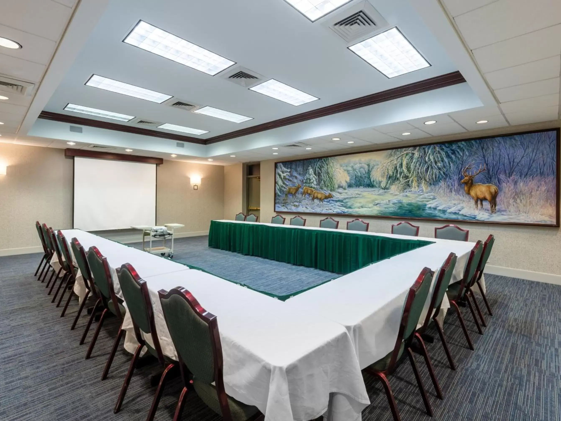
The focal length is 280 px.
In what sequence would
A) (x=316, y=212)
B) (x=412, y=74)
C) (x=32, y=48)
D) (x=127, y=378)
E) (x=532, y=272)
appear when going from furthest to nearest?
(x=316, y=212) → (x=532, y=272) → (x=412, y=74) → (x=32, y=48) → (x=127, y=378)

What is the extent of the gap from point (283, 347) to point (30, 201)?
8395mm

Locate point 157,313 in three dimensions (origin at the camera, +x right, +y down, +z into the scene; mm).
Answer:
(-776, 655, 1813)

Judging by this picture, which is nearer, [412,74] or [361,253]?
[412,74]

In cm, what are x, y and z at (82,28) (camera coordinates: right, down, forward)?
(-153, -140, 222)

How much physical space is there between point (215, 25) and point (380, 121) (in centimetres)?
305

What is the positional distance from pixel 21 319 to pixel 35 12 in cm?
315

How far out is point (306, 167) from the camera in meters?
8.07

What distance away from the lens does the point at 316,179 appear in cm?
781

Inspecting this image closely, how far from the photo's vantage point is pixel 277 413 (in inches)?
41.4

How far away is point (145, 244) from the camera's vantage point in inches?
316

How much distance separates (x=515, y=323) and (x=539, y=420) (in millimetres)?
1664

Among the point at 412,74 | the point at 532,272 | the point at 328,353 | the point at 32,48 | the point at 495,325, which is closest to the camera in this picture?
the point at 328,353

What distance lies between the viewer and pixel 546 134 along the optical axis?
4.38m

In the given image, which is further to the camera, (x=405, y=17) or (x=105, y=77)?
(x=105, y=77)

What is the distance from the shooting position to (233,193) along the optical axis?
10.6 metres

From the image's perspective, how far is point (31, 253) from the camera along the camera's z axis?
23.1ft

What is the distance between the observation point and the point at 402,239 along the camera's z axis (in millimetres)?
4268

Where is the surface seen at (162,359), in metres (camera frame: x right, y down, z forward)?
(-0.68, 0.86, 1.66)

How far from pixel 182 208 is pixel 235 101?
5768 mm

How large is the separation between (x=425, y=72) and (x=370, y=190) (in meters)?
3.15

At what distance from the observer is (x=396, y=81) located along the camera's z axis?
13.5 ft

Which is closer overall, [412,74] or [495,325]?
[495,325]
